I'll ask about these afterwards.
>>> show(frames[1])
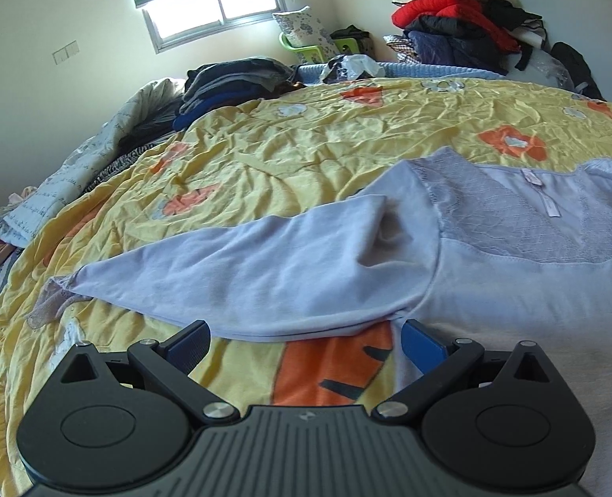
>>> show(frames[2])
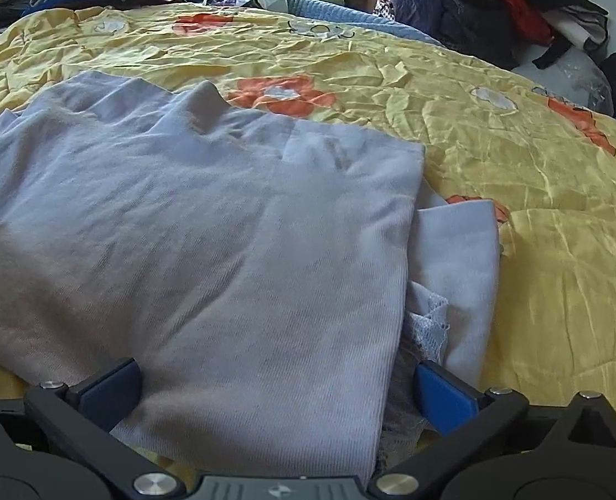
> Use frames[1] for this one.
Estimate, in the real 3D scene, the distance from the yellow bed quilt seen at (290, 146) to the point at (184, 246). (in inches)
7.8 inches.
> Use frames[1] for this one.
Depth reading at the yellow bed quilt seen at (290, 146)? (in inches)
14.9 inches.
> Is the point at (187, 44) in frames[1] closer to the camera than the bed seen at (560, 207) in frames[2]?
Nope.
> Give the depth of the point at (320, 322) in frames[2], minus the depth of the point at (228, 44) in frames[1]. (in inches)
-62.7 inches.
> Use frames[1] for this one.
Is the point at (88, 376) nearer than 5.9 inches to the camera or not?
Yep.
